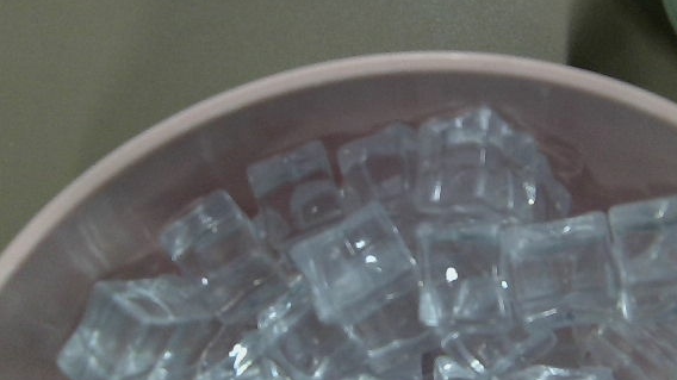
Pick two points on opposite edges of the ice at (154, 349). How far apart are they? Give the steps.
Real size ≈ 3.2 cm
Edges: (86, 311), (194, 372)
Size in pixels = √((194 − 86)² + (372 − 311)²) = 124 px
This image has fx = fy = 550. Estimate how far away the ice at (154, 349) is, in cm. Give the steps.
Distance from the camera = focal length × real size / size in pixels = 550 × 3.2 / 124 = 14.2 cm
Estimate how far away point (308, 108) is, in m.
0.112
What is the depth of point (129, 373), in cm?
13.3
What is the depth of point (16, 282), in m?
0.098
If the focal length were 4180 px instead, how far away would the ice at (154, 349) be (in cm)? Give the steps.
Distance from the camera = focal length × real size / size in pixels = 4180 × 3.2 / 124 = 107.9 cm
